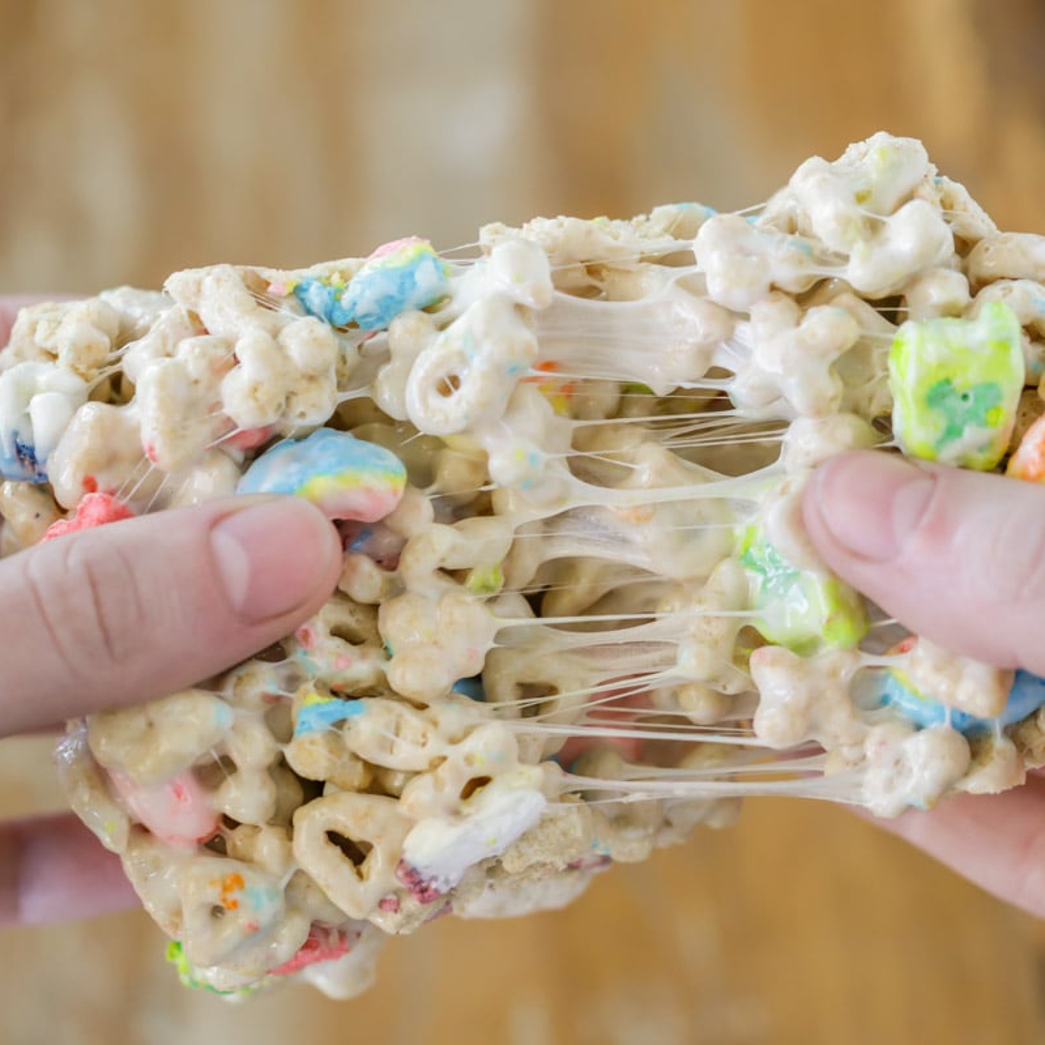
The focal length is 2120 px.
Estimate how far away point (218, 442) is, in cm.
28.3
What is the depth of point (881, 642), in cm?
29.2
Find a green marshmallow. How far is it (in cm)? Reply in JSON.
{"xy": [956, 387], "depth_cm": 26.9}
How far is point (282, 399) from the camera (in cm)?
27.8
